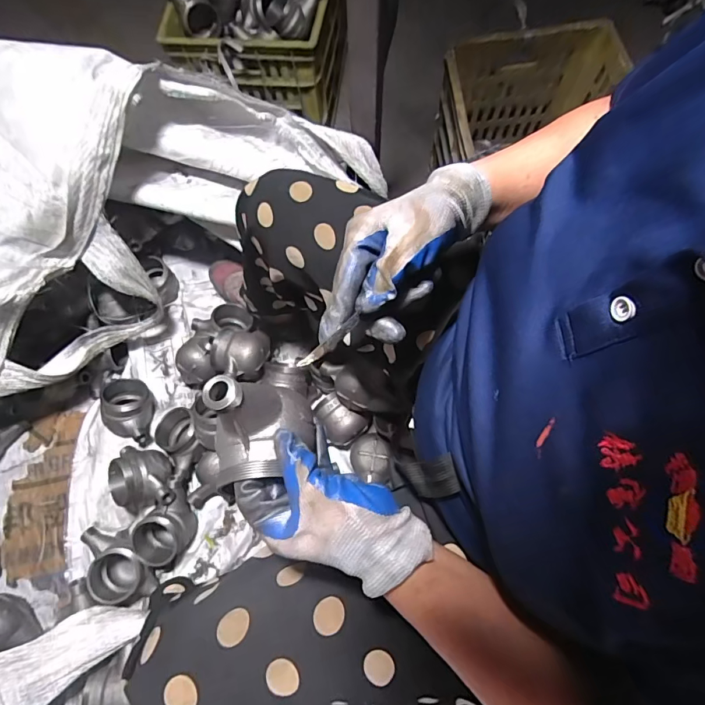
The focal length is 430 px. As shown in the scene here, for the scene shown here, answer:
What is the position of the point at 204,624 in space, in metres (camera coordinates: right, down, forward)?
(-0.117, 0.214, 0.340)

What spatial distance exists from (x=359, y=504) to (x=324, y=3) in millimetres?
1062

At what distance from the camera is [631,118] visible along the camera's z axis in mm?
233

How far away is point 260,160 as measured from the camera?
0.75 m

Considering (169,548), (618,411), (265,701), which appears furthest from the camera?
(169,548)

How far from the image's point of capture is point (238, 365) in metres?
0.73

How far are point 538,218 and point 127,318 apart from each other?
807 millimetres

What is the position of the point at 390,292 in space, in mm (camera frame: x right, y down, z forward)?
(29, -45, 326)

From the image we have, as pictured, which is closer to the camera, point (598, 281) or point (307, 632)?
point (598, 281)

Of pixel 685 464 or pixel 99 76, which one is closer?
pixel 685 464

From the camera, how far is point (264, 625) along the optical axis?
34.0cm

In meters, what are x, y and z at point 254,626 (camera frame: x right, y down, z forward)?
(-0.077, 0.215, 0.339)

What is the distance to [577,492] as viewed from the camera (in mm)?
205

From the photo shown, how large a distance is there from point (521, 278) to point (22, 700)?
816 millimetres

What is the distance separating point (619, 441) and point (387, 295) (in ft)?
0.60

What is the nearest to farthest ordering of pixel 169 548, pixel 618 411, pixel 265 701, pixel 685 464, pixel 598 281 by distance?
pixel 685 464 → pixel 618 411 → pixel 598 281 → pixel 265 701 → pixel 169 548

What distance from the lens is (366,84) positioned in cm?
67.0

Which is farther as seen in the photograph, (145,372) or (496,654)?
(145,372)

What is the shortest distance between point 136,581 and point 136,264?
20.82 inches

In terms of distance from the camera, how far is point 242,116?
719 millimetres

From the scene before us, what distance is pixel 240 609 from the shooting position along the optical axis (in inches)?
13.68

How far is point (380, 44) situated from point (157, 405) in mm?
718

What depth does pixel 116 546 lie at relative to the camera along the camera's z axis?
0.70 metres
